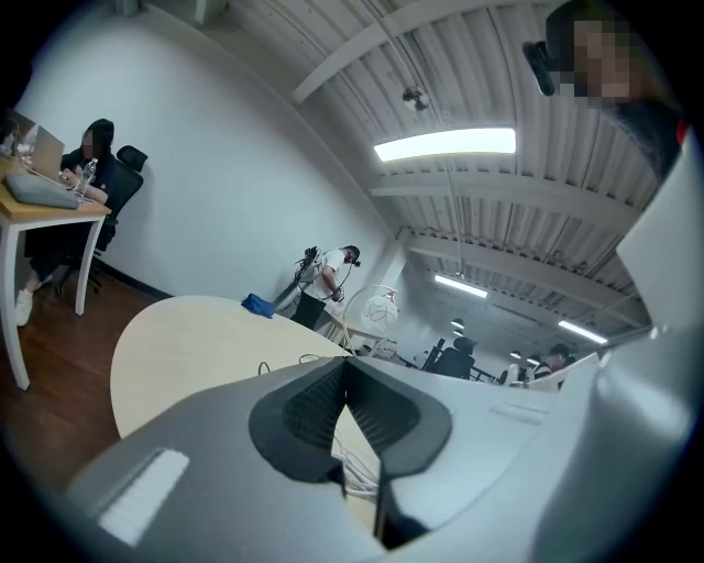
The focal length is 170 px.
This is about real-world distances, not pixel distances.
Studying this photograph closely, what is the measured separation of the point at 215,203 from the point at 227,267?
65.0 cm

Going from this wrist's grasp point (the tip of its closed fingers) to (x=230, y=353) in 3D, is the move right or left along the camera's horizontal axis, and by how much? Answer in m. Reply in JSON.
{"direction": "left", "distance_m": 0.327}

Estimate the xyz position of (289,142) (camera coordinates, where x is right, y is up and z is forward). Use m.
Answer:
(-0.655, 1.522, 1.472)

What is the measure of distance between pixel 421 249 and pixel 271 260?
8.845 feet

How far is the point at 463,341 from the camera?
4.578 ft

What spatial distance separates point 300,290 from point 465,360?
5.751 ft

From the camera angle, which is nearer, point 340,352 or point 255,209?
point 340,352

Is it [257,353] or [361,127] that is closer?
[257,353]

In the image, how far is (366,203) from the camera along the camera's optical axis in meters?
2.463

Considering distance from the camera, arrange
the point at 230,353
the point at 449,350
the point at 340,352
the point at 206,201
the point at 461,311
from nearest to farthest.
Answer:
the point at 230,353 → the point at 340,352 → the point at 206,201 → the point at 449,350 → the point at 461,311

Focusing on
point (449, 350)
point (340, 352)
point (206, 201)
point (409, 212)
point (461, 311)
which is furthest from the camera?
point (461, 311)

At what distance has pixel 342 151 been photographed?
183.7cm

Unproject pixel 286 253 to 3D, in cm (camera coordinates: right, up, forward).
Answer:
(-74.1, 30.8, 188.8)

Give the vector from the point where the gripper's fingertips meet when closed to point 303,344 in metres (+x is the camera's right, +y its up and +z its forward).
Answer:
(-0.218, -0.247, 0.604)

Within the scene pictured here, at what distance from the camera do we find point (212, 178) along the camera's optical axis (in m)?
1.150

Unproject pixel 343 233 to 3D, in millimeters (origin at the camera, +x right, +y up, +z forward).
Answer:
(-76, 663, 2350)

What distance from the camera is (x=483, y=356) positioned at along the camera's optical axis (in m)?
3.468

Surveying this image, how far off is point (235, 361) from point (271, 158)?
1907 millimetres

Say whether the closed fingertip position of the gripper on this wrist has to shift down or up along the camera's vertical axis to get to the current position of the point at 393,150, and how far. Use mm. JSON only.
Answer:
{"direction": "up", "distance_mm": 1224}

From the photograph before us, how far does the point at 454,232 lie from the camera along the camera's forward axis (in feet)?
8.233

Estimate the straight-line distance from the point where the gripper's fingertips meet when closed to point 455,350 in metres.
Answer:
1.792

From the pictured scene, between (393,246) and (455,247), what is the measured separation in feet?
3.854

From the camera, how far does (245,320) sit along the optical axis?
60.7 centimetres

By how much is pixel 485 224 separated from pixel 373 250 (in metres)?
1.834

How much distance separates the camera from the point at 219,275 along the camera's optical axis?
1458 mm

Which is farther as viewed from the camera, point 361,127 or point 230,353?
point 361,127

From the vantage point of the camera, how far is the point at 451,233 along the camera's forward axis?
260.1 centimetres
